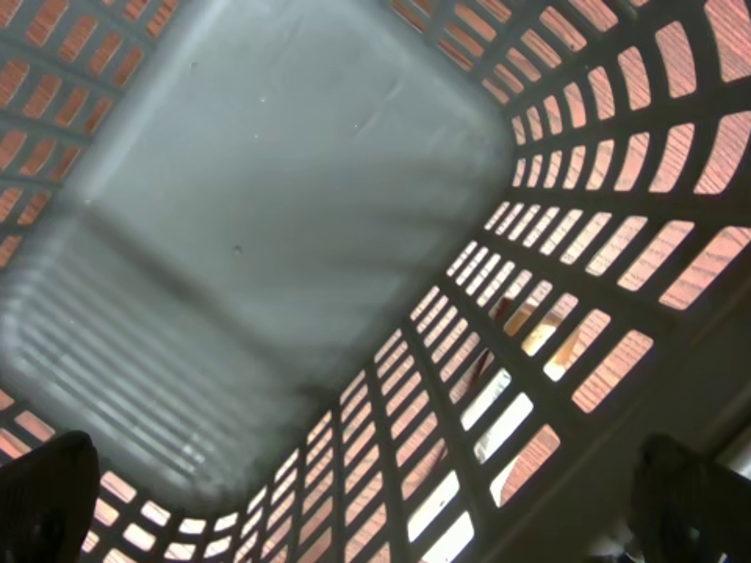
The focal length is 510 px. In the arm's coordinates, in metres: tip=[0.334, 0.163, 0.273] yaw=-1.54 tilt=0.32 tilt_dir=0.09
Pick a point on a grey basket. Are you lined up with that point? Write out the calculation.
Grey basket: pixel (639, 297)
Spot straight below the gripper: (363, 279)
Offset right in the image ≈ 0.085 m
Offset up in the image ≈ 0.022 m (measured in the arm's xy plane; from this camera angle, the point appears below the landing spot)
Image right, in the arm's axes = (cos(yaw), sin(yaw)) = (cos(-1.54), sin(-1.54)) = (0.031, -1.000)
Image up, in the arm's axes = (-sin(yaw), cos(yaw)) = (1.000, 0.031)
Move = offset right · image right + offset up · image up = 0.085 · (0.031, -1.000) + 0.022 · (1.000, 0.031) = (0.025, -0.084) m
Target = tip + move = (0.334, 0.163) + (0.025, -0.084) = (0.359, 0.079) m
Length of the move = √(0.025² + (-0.084)²) = 0.088 m
Lined up (within 0.02 m)? 0.088 ≥ 0.02, so no
